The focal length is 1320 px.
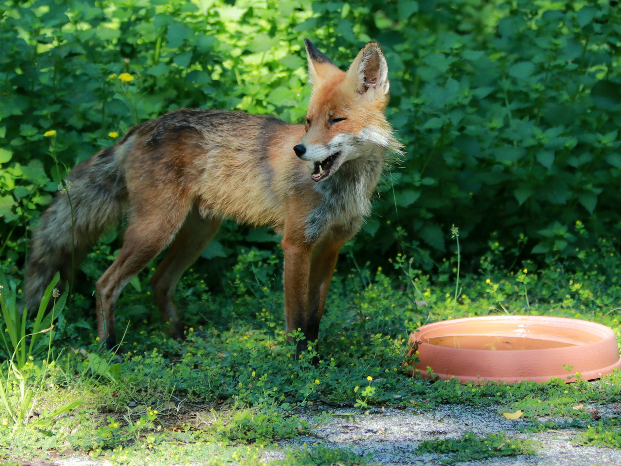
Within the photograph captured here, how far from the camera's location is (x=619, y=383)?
24.7 feet

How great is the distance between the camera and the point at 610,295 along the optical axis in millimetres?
10583

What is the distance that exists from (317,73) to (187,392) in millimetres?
2276

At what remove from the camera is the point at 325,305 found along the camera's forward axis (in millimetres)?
10635

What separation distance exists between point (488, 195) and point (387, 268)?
1.19 meters

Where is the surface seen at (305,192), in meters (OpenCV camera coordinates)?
(-0.03, -0.26, 8.38)

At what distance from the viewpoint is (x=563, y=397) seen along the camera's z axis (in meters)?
7.04

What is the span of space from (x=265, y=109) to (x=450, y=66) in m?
1.72

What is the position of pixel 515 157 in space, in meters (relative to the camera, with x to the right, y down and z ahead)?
(1.78, -0.66, 11.45)

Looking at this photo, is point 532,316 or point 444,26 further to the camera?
point 444,26

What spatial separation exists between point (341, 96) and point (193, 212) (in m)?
2.38

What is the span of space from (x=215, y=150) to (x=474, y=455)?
4024mm

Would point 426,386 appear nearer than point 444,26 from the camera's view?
Yes

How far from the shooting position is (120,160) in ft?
31.0

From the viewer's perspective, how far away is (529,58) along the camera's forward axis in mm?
13151

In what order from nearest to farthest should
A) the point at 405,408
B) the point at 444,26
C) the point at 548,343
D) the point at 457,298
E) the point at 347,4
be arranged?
the point at 405,408, the point at 548,343, the point at 457,298, the point at 347,4, the point at 444,26

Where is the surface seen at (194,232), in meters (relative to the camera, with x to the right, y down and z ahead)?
(-0.89, 0.00, 10.09)

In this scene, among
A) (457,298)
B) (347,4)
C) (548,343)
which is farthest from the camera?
(347,4)

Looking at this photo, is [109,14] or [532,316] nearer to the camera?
[532,316]

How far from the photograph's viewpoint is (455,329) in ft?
29.5

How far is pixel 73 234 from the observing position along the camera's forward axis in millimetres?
8436

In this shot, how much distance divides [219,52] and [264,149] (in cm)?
275

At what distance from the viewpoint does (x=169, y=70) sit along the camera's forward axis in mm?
11315
